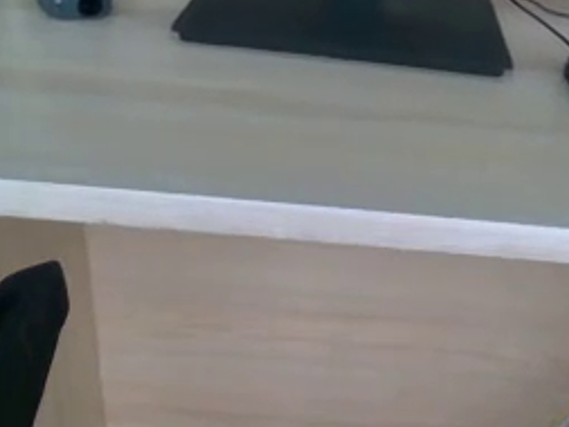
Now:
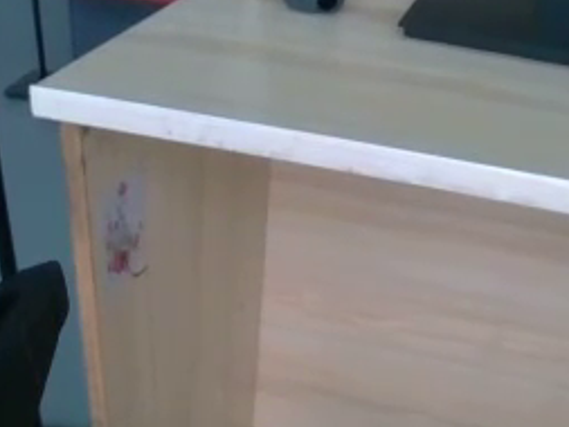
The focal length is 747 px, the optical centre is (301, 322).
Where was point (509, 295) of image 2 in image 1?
[352, 290]
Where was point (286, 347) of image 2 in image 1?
[129, 371]
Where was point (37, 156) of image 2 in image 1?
out of view
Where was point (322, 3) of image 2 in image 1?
[84, 8]
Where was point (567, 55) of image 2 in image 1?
[359, 50]
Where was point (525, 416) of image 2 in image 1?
[385, 408]
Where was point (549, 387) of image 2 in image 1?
[405, 376]
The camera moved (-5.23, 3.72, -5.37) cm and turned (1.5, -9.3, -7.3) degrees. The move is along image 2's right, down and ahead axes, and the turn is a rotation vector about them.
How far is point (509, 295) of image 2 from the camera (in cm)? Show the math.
Match in image 1: (352, 290)
Lens distortion: small
Without the rotation = (352, 290) rotated by (-1.5, 9.3, 7.3) degrees = (478, 324)
Parallax in x = 478 - 509 = -31 px
Pixels from centre = 478 - 301 = 177 px
Depth = (focal length * move right - pixels from centre * move ahead) / parallax = (747 * (-5.23) - 177 * (-5.37)) / (-31) = (-3906.81 - (-950.49)) / (-31) = -2956.32 / (-31) = 95.4 cm
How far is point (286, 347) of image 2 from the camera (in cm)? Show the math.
Match in image 1: (129, 371)
Lens distortion: small
Without the rotation = (129, 371) rotated by (-1.5, 9.3, 7.3) degrees = (247, 375)
Parallax in x = 247 - 286 = -39 px
Pixels from centre = 247 - 301 = -54 px
Depth = (focal length * move right - pixels from centre * move ahead) / parallax = (747 * (-5.23) - (-54) * (-5.37)) / (-39) = (-3906.81 - 289.98) / (-39) = -4196.79 / (-39) = 107.6 cm
